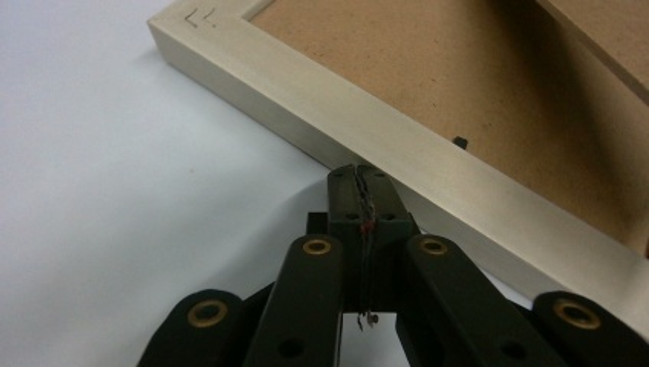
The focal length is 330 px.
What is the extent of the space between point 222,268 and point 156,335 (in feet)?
0.277

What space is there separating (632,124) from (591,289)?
128 mm

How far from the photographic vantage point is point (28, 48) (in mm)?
171

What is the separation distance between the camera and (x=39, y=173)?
0.474 feet

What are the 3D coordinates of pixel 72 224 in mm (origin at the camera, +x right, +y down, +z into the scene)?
(-105, 17, 137)

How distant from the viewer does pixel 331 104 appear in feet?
0.408

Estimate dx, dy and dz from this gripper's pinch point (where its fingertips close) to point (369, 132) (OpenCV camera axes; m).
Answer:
(0.007, -0.026, 0.006)

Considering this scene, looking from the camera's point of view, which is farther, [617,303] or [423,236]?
[617,303]

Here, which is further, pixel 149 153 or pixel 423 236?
pixel 149 153

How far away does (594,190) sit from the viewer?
152 mm

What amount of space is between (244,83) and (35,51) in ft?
0.402

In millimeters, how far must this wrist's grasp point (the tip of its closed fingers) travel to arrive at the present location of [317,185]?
41

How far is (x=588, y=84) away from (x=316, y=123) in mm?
164

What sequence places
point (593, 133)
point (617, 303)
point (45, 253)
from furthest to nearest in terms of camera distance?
point (593, 133)
point (45, 253)
point (617, 303)

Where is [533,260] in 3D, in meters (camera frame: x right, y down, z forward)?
(0.064, 0.024, 0.101)

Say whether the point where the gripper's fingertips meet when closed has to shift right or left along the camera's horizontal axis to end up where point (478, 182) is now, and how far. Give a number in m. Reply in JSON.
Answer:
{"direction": "right", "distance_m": 0.044}

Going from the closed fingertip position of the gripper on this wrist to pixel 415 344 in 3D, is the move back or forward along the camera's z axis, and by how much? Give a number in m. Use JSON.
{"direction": "back", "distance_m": 0.044}

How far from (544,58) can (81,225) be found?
0.803ft

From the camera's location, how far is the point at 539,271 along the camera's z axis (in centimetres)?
10.1

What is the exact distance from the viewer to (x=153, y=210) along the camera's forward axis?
14.2cm

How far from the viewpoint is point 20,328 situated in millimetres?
120

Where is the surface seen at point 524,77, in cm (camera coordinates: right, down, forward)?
(10.7, -5.7, 17.7)

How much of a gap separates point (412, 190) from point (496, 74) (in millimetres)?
109

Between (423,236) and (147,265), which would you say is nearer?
(423,236)

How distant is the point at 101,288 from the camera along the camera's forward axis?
12.8 cm

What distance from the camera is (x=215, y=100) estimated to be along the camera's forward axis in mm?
165

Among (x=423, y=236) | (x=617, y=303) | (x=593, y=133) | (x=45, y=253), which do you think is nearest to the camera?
(x=423, y=236)
